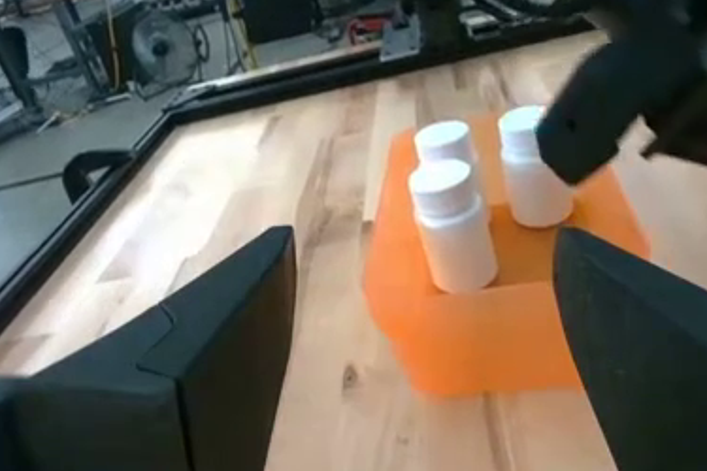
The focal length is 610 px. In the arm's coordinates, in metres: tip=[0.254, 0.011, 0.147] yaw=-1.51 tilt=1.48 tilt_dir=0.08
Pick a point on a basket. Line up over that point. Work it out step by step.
Basket: pixel (489, 334)
Spot straight below the gripper: below the picture
Gap right in the picture ≈ 0.008 m
Gap up in the picture ≈ 0.121 m
Picture right, in the arm's axes = (cos(yaw), sin(yaw)) = (cos(-1.51), sin(-1.51)) = (0.061, -0.998)
Picture up, in the arm's axes = (-sin(yaw), cos(yaw)) = (0.998, 0.061)
Move = gap right * picture right + gap up * picture up = 0.008 * (0.061, -0.998) + 0.121 * (0.998, 0.061) = (0.121, -0.001) m
Target = tip + move = (0.254, 0.011) + (0.121, -0.001) = (0.375, 0.010) m
Length of the move = sqrt(0.121^2 + (-0.001)^2) = 0.121 m
Already lined up (within 0.02 m)? 0.121 >= 0.02, so no
